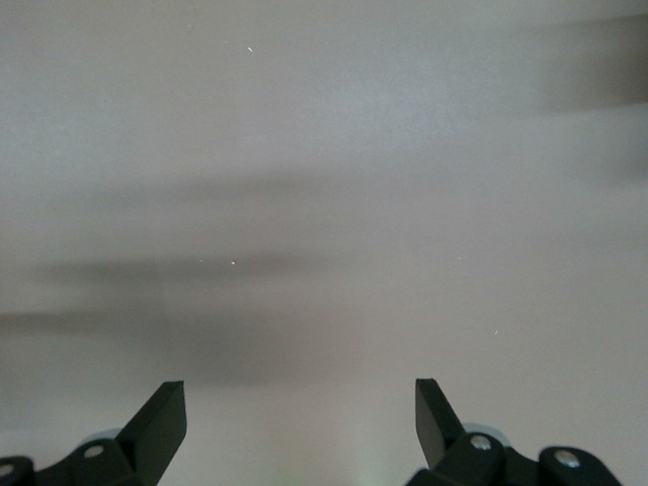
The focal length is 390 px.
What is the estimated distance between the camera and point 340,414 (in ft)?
1.999

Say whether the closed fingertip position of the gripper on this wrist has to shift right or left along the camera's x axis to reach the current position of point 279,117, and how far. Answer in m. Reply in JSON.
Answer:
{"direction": "left", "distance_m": 0.048}

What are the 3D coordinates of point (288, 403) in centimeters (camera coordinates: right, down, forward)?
(-6.0, 24.6, 60.5)

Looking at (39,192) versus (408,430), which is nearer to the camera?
(39,192)

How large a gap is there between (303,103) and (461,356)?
42.2 centimetres

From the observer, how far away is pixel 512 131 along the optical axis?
495mm

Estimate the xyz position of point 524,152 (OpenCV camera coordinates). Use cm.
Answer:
(25.6, -11.9, 50.2)

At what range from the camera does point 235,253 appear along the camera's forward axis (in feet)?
1.777

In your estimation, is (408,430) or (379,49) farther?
(408,430)

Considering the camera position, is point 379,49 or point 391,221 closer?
point 379,49

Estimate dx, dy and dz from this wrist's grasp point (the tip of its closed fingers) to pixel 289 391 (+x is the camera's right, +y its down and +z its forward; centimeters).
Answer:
(-4.7, 16.5, 43.5)

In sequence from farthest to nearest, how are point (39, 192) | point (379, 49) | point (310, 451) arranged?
point (310, 451) > point (39, 192) > point (379, 49)

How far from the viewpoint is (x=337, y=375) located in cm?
59.1

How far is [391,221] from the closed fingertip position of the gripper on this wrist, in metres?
0.388

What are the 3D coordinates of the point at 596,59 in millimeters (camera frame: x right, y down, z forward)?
(329, -226, 472)

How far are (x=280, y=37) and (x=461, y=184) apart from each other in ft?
0.956

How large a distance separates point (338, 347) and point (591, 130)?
0.445 metres

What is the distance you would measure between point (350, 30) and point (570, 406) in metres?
0.630

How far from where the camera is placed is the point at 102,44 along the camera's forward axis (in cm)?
47.3

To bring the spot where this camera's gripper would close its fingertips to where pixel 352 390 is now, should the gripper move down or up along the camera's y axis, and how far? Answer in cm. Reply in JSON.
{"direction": "down", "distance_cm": 16.3}

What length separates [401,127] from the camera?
19.51 inches

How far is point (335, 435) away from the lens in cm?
62.0

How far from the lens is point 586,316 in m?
0.561

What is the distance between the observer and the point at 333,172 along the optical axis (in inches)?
20.13

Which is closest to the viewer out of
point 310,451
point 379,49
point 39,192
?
point 379,49

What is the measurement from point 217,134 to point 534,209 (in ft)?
1.406

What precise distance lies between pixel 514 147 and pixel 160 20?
46.6cm
